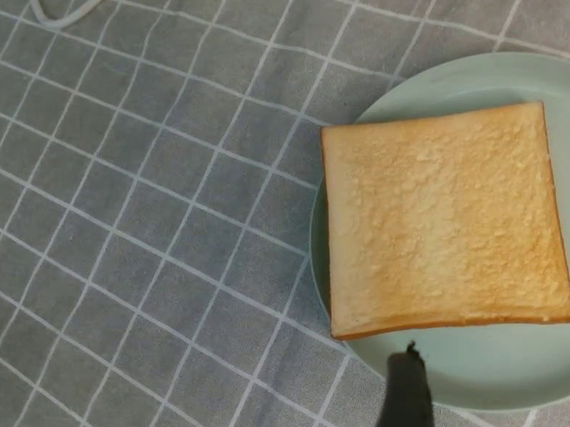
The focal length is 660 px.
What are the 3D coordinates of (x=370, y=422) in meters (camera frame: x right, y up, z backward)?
(0.045, -0.111, -0.344)

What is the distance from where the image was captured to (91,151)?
1.609 feet

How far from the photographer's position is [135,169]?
465 mm

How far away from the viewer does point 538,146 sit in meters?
0.312

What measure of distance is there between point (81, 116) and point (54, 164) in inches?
1.63

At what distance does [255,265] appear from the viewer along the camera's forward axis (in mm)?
400

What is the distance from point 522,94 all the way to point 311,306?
0.163 meters

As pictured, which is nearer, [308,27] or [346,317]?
[346,317]

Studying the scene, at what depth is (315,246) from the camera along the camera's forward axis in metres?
0.361

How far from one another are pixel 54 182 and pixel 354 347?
0.903 ft

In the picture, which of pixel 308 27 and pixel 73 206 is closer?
pixel 308 27

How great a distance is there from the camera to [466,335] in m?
0.328

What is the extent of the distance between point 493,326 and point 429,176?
0.267 ft

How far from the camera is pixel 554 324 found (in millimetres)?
311

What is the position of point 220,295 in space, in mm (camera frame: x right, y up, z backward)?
(-39, -51, -405)

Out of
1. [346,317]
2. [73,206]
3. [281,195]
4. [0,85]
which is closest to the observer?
[346,317]

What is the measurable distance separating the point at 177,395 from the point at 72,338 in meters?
0.095

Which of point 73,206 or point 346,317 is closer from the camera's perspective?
point 346,317

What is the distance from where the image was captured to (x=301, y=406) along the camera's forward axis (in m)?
0.362

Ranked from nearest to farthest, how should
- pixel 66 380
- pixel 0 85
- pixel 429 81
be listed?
pixel 429 81 < pixel 66 380 < pixel 0 85

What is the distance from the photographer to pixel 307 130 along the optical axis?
0.411 m

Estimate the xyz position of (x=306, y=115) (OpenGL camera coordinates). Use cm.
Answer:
(1.3, 6.1, -41.5)

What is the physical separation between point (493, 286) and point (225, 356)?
16.9cm
